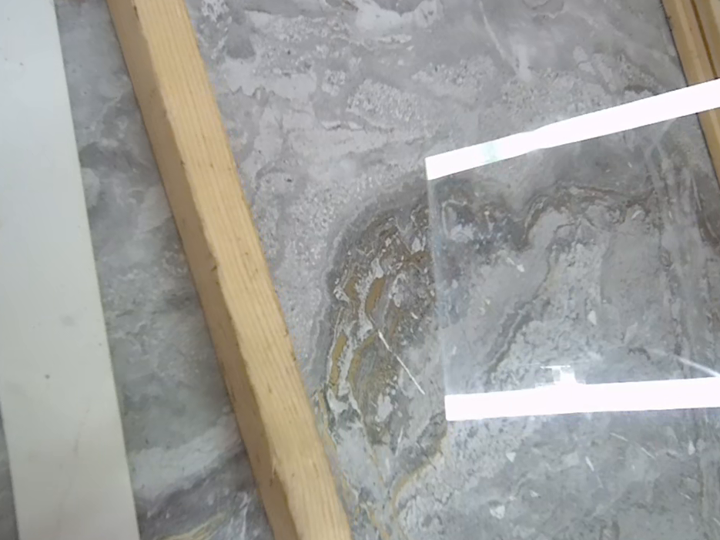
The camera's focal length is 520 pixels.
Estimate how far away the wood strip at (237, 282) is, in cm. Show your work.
True size ≈ 2.0 cm
Opposite edges: (200, 295), (269, 273)
Apparent size = √((269 − 200)² + (295 − 273)²) = 72 px
Distance from the camera = focal length × true size ÷ apparent size = 520 × 2.0 ÷ 72 = 14.4 cm
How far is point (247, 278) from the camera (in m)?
0.137
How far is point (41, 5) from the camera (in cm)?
13.8
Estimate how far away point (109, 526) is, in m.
0.127
